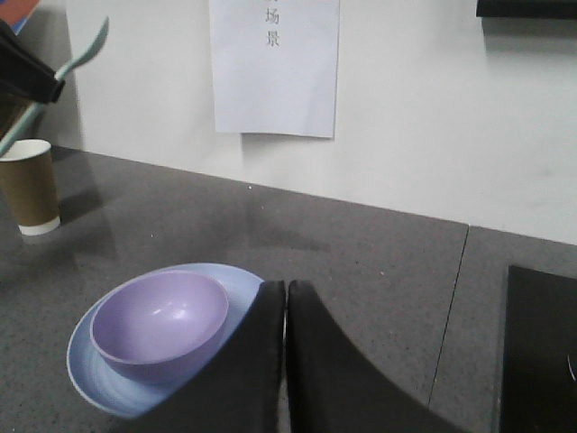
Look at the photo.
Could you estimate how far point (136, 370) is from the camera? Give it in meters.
Approx. 0.388 meters.
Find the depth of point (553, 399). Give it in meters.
Approx. 0.407 meters.
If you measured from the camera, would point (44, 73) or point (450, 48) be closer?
Point (44, 73).
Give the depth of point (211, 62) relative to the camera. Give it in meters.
Approx. 0.795 meters.
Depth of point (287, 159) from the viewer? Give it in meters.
Approx. 0.805 meters.
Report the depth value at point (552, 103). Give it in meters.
Approx. 0.595 meters.
